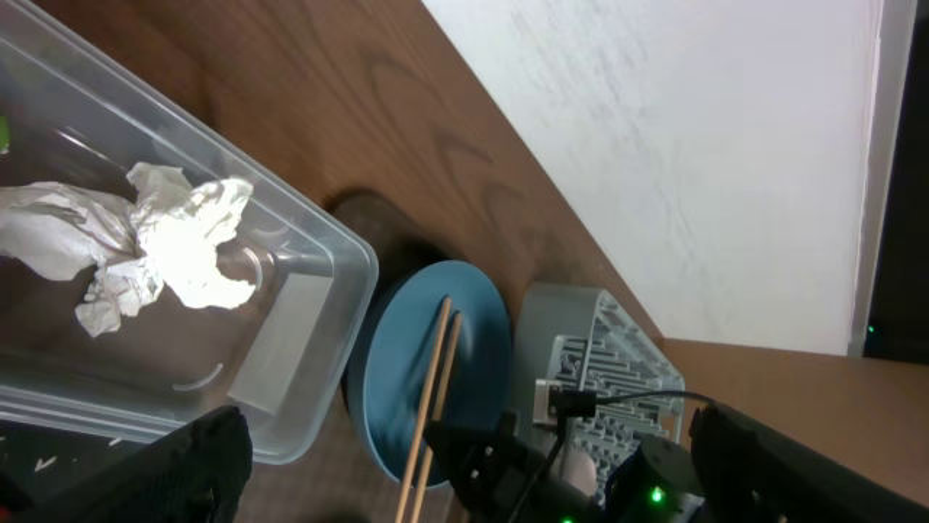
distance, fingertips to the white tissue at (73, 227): 232 mm.
